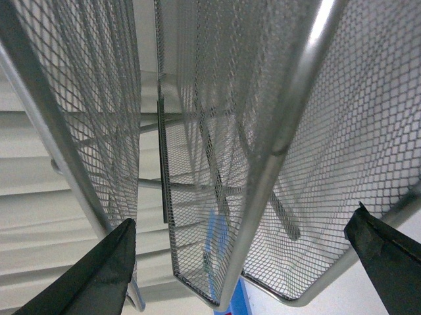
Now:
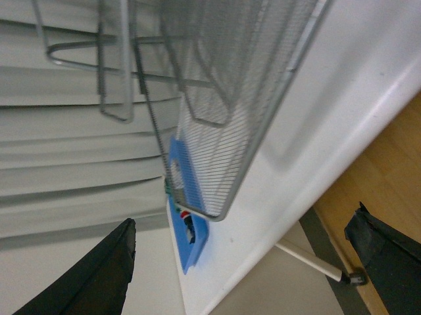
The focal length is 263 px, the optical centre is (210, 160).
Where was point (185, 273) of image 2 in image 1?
out of view
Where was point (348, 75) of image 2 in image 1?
out of view
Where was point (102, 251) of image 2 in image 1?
on the gripper
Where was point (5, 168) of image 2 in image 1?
[33, 246]
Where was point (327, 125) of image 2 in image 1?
out of view
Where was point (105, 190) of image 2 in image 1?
[139, 259]
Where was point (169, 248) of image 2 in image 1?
out of view
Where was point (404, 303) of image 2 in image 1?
on the gripper
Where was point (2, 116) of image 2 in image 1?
[27, 199]
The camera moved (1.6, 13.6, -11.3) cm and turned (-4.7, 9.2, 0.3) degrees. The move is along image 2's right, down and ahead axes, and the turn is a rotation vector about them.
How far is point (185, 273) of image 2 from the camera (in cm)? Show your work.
In image 1: out of view, so can't triangulate
Estimated depth: about 67.6 cm
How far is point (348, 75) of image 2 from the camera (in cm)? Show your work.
In image 1: out of view, so can't triangulate
Estimated depth: about 19.2 cm
